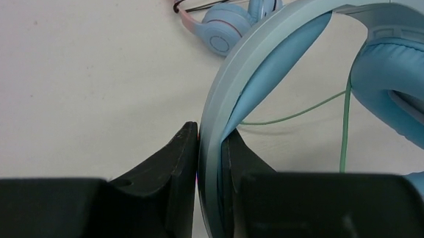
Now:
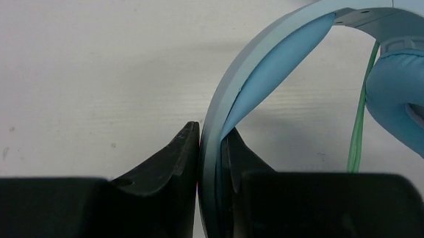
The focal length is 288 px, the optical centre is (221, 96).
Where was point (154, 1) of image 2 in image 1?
[115, 89]
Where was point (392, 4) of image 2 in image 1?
moved
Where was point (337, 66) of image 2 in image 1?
hidden
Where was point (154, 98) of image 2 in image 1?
[130, 156]
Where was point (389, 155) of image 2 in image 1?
[302, 154]
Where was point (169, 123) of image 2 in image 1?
hidden
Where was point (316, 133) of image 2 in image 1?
hidden
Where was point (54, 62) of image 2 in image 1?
[53, 149]
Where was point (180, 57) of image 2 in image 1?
[142, 124]
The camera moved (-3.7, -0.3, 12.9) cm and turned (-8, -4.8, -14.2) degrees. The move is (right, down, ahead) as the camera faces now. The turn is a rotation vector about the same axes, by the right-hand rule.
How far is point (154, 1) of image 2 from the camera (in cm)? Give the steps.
Match in image 1: (115, 89)
Lens distortion: small
Without the rotation = (115, 89) rotated by (8, 4.8, 14.2) degrees = (150, 27)
Parallax in y = 27 - 1 = 26 px
Pixels from centre = 27 - 96 = -69 px
Depth = (focal length * move down - pixels from centre * move ahead) / parallax = (288 * (-0.3) - (-69) * 12.9) / 26 = (-86.4 - (-890.1)) / 26 = 803.7 / 26 = 30.9 cm
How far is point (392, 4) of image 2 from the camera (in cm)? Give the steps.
Match in image 1: it moved, so can't triangulate
Estimated depth ~ 12.8 cm
